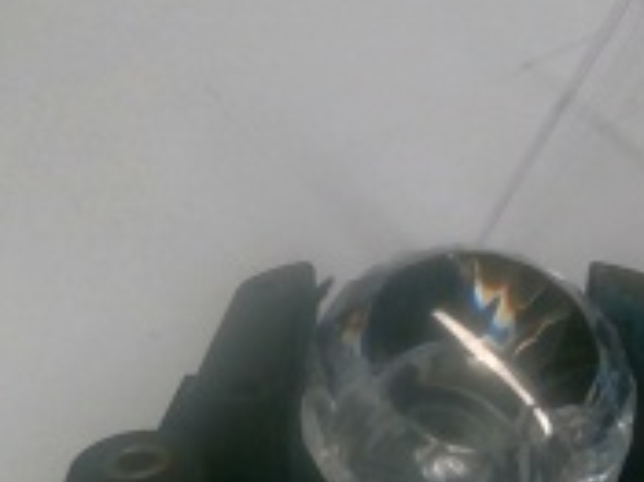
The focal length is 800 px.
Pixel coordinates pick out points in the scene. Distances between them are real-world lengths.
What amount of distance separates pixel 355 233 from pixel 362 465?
0.111 meters

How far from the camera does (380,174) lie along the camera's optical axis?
20.2 centimetres

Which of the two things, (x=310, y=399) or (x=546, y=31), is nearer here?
(x=310, y=399)

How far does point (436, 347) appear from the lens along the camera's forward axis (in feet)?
0.282

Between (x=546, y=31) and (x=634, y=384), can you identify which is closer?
(x=634, y=384)

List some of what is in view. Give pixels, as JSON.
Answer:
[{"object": "glass knob", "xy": [469, 402]}]

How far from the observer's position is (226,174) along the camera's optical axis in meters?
0.201

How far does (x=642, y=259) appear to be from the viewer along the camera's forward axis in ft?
0.614

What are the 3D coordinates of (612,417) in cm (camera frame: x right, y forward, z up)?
(3.1, 8.1, -1.9)

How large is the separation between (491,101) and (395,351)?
5.87 inches

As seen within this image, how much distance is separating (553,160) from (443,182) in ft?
0.103

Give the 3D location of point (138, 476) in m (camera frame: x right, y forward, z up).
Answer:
(-0.016, 0.070, -0.021)

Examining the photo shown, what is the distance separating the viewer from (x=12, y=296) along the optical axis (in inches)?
6.93

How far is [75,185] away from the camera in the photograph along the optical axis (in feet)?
0.645

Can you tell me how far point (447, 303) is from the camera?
88mm

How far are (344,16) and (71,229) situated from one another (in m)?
0.105

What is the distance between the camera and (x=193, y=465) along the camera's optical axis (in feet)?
0.234

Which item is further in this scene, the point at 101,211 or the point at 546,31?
the point at 546,31
